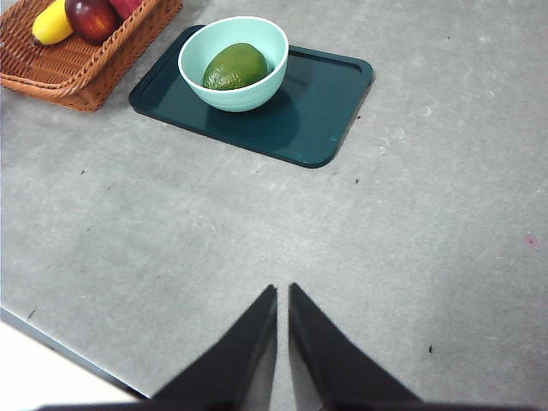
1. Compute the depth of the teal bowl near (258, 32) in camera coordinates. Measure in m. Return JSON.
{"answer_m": 0.440}
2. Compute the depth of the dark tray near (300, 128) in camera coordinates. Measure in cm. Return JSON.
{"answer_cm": 42.7}
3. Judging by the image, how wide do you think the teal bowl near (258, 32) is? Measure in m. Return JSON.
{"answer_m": 0.116}
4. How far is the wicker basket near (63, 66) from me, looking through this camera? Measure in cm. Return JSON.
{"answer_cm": 51.9}
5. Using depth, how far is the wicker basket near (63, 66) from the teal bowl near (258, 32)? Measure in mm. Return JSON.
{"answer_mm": 276}
